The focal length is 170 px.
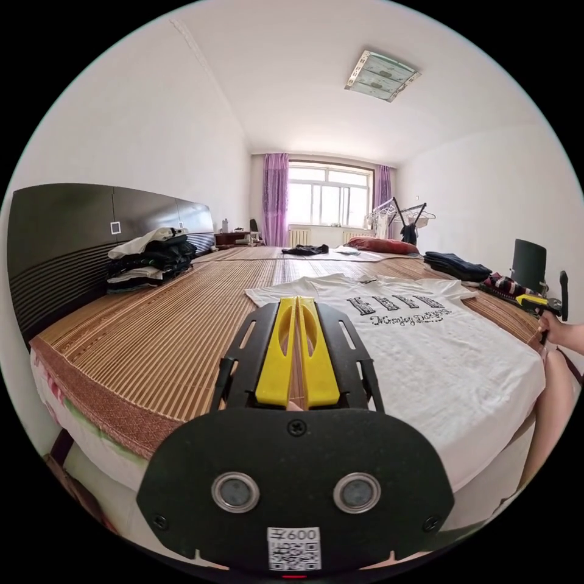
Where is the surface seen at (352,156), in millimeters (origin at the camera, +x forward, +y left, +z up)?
(4090, -1814, 4142)

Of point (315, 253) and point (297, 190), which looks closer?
point (315, 253)

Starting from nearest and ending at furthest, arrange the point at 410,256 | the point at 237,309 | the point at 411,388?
the point at 411,388 → the point at 237,309 → the point at 410,256

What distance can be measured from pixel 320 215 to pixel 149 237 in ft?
16.793

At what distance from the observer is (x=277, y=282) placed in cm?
73.3

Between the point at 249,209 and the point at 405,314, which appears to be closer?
the point at 405,314

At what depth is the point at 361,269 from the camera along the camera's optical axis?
1.026 m

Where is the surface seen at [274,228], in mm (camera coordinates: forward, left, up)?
(4856, 503, 1864)

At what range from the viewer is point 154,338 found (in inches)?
12.91

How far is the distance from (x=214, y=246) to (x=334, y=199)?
4.198 m

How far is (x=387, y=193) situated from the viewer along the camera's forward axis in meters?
4.641

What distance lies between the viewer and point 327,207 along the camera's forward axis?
4989 millimetres

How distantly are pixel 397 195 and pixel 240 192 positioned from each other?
15.682 ft

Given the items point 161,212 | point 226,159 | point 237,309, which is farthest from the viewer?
point 226,159

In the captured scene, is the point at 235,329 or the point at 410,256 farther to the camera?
the point at 410,256

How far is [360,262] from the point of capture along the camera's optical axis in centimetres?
121.7

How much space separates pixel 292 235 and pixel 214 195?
113.75 inches

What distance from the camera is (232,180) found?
3179 millimetres

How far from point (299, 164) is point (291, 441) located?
6081mm

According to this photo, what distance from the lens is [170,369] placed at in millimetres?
250

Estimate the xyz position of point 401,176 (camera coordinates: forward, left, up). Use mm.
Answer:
(4119, -3448, 3722)

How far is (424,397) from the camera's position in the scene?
0.604 feet

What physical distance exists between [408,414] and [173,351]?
0.431 meters
